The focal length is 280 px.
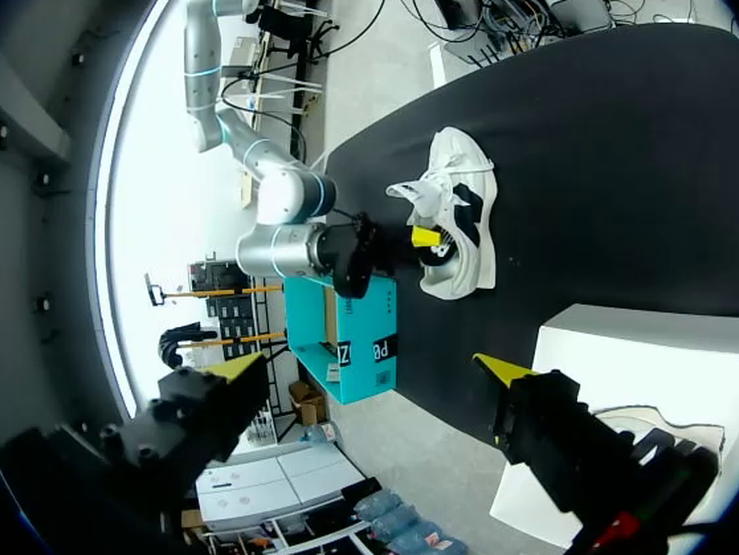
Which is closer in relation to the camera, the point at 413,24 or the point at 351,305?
the point at 351,305

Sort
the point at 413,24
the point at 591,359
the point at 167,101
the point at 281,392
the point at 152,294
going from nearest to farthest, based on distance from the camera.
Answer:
the point at 591,359
the point at 413,24
the point at 152,294
the point at 167,101
the point at 281,392

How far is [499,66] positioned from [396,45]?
6.217 ft

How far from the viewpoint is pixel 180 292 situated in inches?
83.11

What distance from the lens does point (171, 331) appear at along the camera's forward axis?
2123 millimetres

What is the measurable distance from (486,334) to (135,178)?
352.2cm

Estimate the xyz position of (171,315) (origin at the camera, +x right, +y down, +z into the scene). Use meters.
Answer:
(-2.265, 0.484, 2.594)

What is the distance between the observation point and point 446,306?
52.2 centimetres

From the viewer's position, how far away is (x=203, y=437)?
0.060 metres

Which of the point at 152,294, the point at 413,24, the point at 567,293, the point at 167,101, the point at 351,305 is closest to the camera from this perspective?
the point at 567,293

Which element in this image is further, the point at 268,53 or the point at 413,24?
the point at 268,53

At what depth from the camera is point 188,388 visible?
0.066 m

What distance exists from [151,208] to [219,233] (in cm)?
90.5

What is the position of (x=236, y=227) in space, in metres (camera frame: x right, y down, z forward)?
(-1.564, -0.572, 2.971)

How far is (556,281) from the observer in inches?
13.11

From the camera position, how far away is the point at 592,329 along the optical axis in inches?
7.81

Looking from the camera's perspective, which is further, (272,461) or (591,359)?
(272,461)

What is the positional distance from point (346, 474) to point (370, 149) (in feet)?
10.739

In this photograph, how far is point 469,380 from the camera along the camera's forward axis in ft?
1.588

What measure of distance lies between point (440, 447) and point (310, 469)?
1.897 m

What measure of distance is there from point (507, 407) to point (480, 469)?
5.960ft

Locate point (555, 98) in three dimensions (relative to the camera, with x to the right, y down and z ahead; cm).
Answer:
(27.5, -25.5, 27.6)

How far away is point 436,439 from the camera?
1654mm
